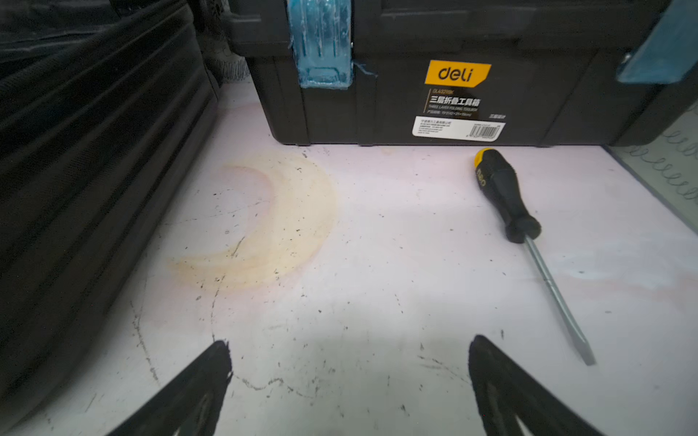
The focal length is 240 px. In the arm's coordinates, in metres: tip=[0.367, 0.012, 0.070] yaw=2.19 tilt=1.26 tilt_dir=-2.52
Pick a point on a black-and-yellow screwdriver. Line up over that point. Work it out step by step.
Black-and-yellow screwdriver: at (505, 196)
Going straight down, the gripper lands at: (349, 389)
Error right in the image ≈ 0.123 m
Error up in the image ≈ 0.115 m
Image right, in the arm's axes = (cos(yaw), sin(yaw)) = (cos(2.19), sin(2.19)) = (-0.580, 0.814)
Image up, in the arm's axes = (-sin(yaw), cos(yaw)) = (-0.814, -0.580)
Move = error right × image right + error up × image up = 0.123 × (-0.580, 0.814) + 0.115 × (-0.814, -0.580) = (-0.165, 0.033) m
New position = tip + move = (0.367, 0.012) + (-0.165, 0.033) = (0.202, 0.045) m
Length of the move = √((-0.165)² + 0.033²) = 0.168 m
Lined up to begin with (within 0.02 m)? 0.168 ≥ 0.02, so no
